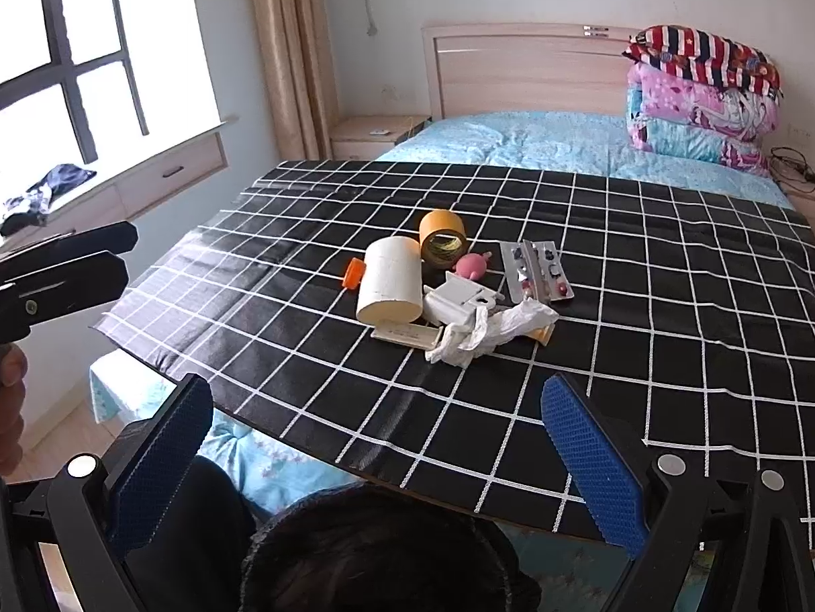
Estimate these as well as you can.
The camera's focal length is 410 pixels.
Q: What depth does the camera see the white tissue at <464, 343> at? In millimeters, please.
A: I'd estimate 300 millimeters.
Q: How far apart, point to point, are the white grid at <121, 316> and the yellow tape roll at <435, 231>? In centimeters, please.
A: roughly 38.5 centimeters
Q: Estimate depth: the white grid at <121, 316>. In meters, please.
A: Around 0.432 meters.
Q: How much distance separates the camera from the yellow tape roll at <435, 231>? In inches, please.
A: That's 15.3 inches.
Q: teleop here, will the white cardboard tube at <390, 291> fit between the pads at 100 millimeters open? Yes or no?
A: Yes
